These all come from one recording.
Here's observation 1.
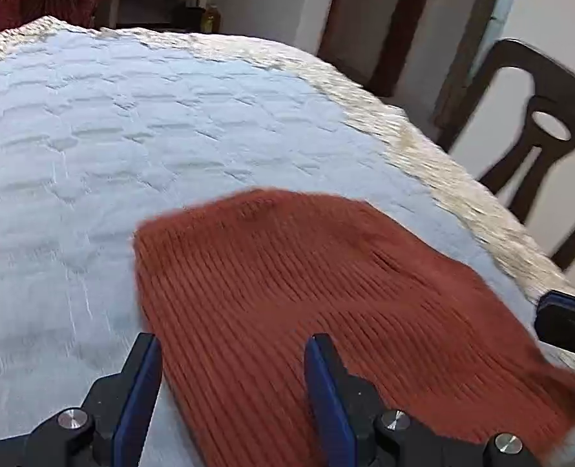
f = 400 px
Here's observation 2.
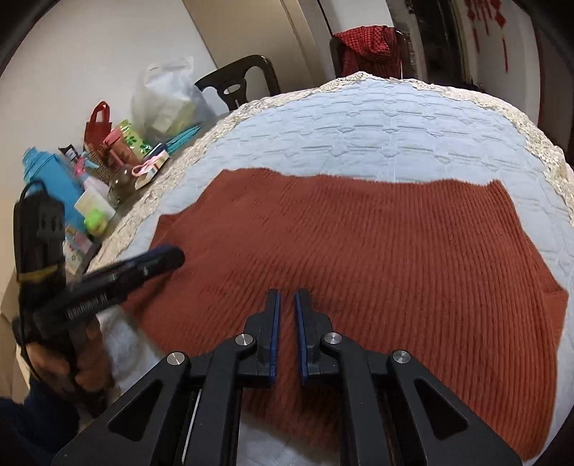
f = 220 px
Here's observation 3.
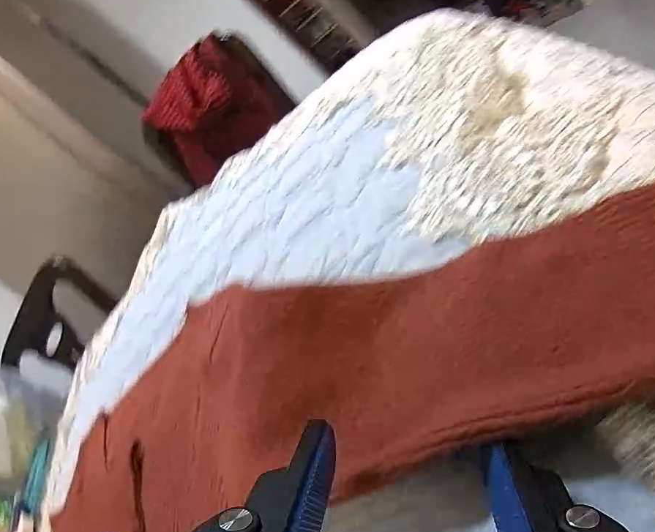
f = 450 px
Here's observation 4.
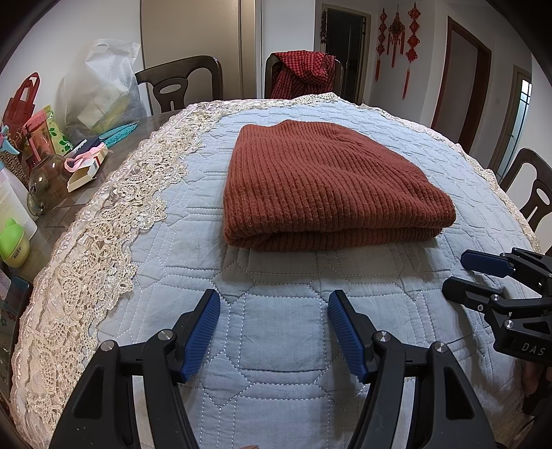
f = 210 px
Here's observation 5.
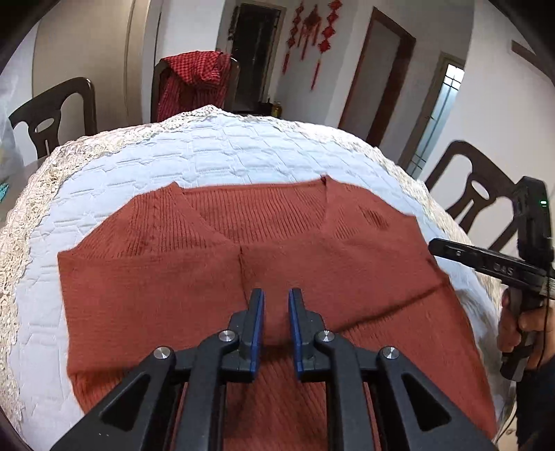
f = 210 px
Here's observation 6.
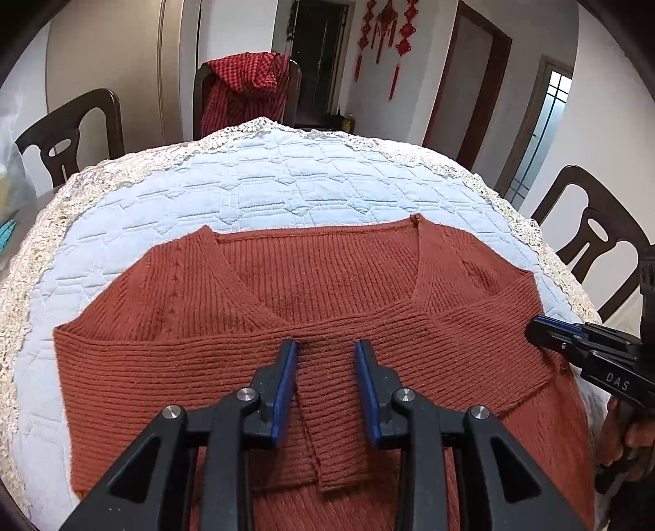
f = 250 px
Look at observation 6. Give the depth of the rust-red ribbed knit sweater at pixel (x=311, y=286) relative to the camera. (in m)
Approx. 0.161 meters

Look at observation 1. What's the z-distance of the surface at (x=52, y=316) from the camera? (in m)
Approx. 0.164 meters

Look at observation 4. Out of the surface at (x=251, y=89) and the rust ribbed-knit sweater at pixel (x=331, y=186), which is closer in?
The rust ribbed-knit sweater at pixel (x=331, y=186)

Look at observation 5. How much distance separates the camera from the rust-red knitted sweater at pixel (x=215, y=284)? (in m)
Approx. 0.144 meters

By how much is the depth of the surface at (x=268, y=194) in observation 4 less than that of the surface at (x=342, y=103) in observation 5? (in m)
1.781 meters

